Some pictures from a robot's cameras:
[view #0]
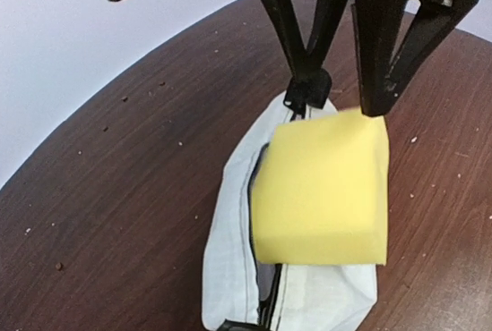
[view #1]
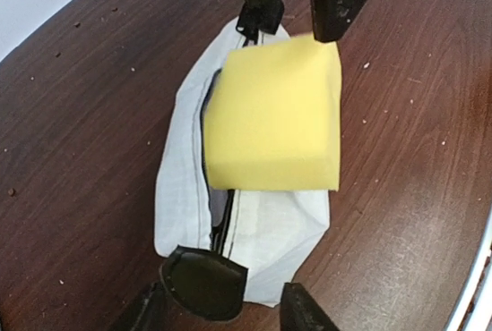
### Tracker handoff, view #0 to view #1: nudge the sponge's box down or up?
up

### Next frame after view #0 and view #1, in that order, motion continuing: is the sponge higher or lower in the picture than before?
higher

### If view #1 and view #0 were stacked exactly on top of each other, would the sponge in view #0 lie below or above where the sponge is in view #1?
below

